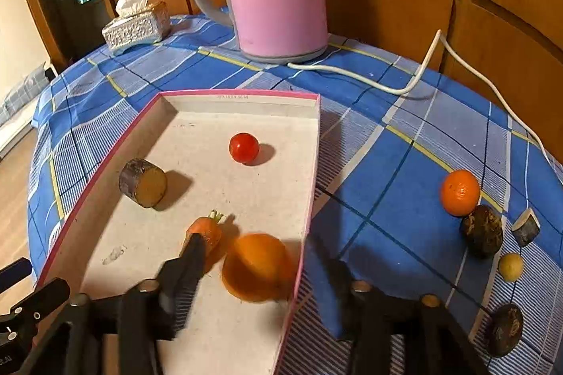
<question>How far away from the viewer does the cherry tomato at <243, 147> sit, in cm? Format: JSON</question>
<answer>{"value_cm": 20.0}</answer>
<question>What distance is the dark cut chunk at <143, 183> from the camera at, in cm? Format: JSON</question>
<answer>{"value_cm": 17.6}</answer>
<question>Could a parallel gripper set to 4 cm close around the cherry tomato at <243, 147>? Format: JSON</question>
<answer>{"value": true}</answer>
